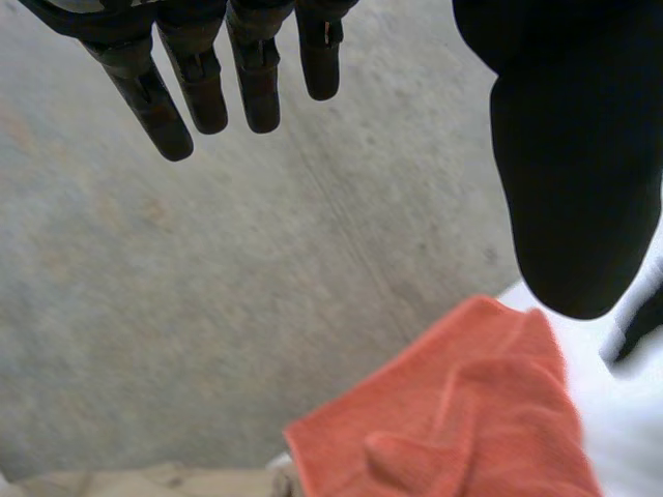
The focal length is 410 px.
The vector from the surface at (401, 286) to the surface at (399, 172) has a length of 19.4 centimetres.
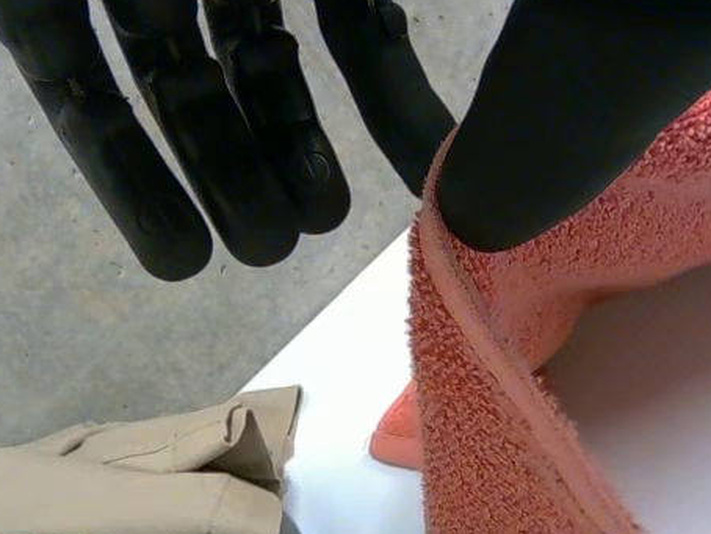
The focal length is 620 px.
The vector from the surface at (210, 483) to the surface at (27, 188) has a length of 33.8 centimetres.
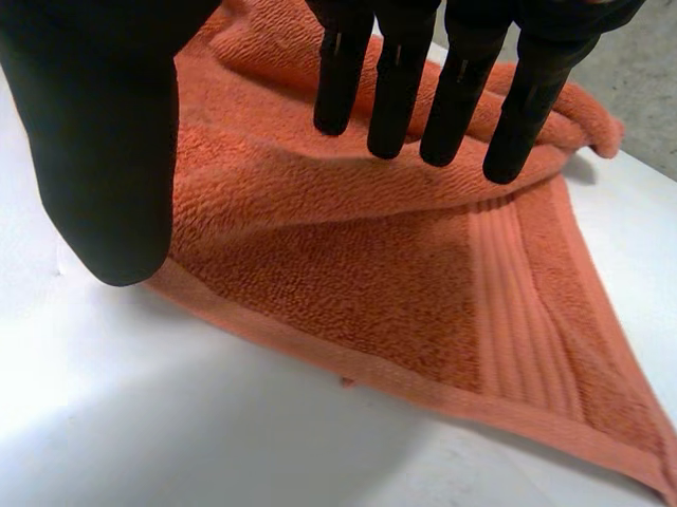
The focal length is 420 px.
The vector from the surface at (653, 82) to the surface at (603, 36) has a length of 8.3 centimetres.
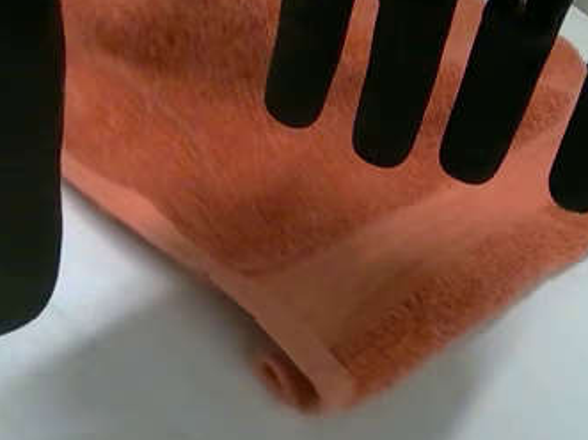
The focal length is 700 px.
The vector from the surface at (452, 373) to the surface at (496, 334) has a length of 2.7 centimetres.
